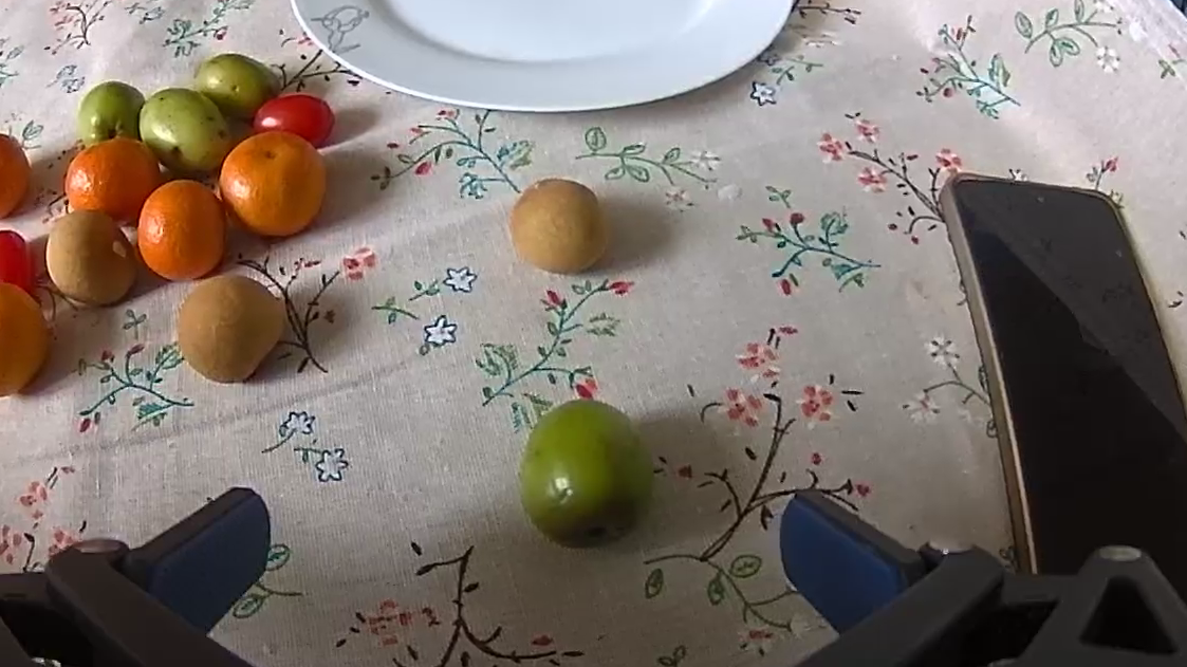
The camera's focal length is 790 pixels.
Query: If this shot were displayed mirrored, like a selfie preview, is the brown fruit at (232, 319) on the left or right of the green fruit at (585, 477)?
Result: right
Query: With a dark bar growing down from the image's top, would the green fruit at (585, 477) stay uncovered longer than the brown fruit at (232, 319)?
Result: yes
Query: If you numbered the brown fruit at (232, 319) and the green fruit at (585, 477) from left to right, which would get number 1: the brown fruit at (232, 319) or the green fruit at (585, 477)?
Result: the brown fruit
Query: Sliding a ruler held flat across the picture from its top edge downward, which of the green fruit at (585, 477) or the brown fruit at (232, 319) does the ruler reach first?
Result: the brown fruit
